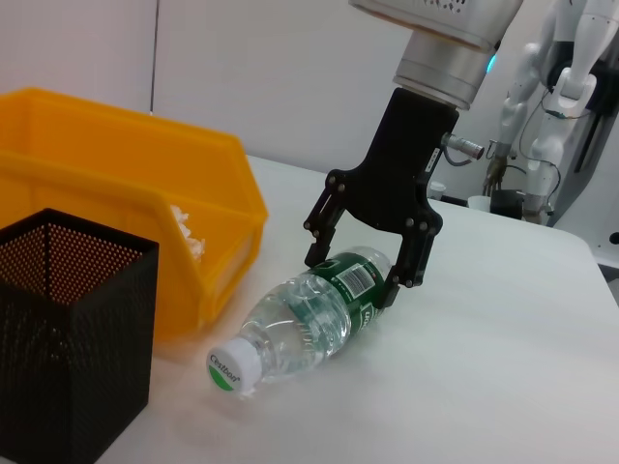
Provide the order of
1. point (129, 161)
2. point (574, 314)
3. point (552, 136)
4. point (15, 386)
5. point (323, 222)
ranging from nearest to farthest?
1. point (15, 386)
2. point (323, 222)
3. point (129, 161)
4. point (574, 314)
5. point (552, 136)

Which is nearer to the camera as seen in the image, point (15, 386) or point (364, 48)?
point (15, 386)

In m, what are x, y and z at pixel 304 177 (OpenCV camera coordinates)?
(0.002, -0.074, 0.760)

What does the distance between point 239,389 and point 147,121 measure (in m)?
0.24

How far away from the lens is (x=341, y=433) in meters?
0.36

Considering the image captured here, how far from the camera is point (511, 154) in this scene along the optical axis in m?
2.17

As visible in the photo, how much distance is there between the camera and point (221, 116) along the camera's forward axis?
79.9 centimetres

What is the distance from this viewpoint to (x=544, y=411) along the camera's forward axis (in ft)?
1.37

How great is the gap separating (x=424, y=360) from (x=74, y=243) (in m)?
0.26

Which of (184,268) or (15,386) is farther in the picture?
(184,268)

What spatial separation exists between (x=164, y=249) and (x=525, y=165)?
1955 millimetres

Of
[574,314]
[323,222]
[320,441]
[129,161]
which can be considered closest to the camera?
[320,441]

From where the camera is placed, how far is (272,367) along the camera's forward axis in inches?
13.74

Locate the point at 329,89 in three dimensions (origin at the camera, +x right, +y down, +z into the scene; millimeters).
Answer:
(34, -186, 756)

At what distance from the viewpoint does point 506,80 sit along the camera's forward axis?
2198 mm

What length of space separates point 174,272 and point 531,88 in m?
1.98

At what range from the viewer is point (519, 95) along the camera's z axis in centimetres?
209.6

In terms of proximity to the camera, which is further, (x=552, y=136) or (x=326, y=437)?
(x=552, y=136)

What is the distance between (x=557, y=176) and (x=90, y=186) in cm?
177.2

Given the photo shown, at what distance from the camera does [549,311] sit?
54.9 cm

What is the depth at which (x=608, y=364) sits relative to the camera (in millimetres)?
484

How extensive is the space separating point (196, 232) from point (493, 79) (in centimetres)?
198.2

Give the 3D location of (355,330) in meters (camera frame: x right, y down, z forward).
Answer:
(0.037, 0.068, 0.417)
